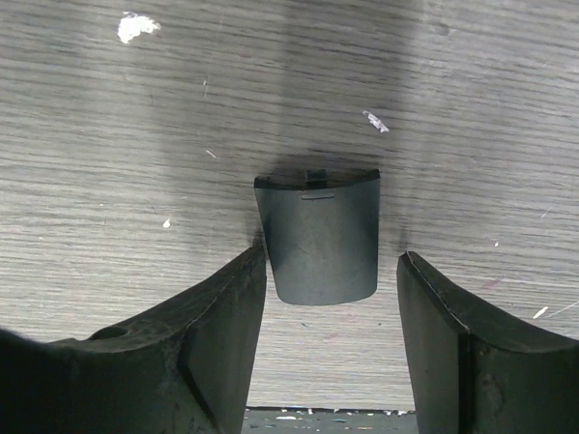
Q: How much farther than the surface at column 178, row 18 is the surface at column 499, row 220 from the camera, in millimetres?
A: Around 37mm
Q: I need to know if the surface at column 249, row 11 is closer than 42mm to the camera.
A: Nope
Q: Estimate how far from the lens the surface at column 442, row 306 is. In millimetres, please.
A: Around 88mm
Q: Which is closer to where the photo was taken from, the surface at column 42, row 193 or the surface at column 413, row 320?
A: The surface at column 413, row 320
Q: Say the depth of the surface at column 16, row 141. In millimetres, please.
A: Around 126mm
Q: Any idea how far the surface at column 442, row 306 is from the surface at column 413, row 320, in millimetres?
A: Around 26mm
